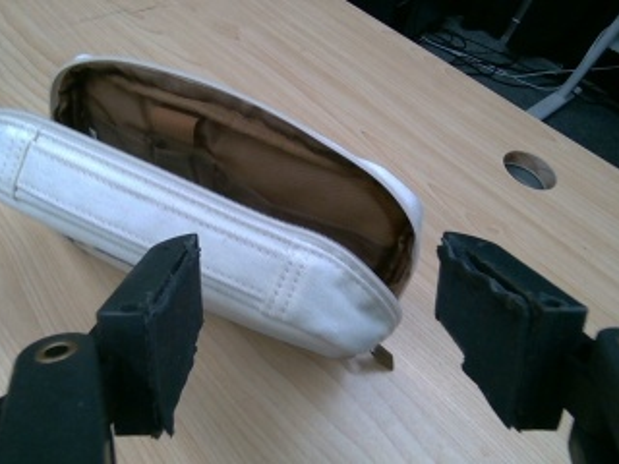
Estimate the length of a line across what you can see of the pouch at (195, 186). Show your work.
Real span ≈ 21.2 cm
Edges: (52, 115), (402, 290)
Apparent span = √((402 − 52)² + (290 − 115)²) = 391 px
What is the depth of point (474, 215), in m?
0.33
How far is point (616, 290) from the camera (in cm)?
31.3
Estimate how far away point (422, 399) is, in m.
0.24
